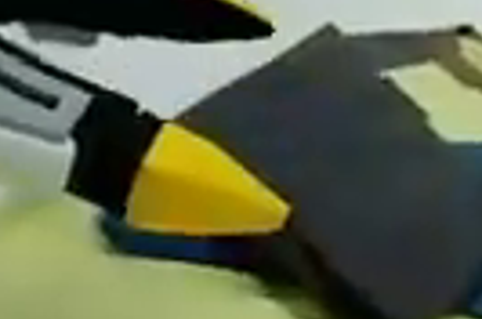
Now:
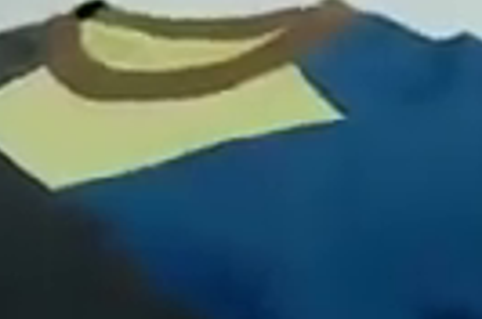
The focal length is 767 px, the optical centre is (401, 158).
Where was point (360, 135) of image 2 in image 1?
out of view
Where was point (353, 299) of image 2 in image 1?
out of view
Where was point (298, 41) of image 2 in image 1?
out of view
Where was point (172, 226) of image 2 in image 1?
out of view
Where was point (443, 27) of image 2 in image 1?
out of view
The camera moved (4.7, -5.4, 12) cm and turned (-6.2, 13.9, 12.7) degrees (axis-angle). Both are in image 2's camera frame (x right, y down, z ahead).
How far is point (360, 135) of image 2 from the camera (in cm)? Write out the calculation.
Same point in image 1: out of view, so can't triangulate
Estimated depth: about 24.6 cm
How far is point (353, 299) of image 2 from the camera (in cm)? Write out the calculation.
Same point in image 1: out of view, so can't triangulate
Estimated depth: about 19.6 cm
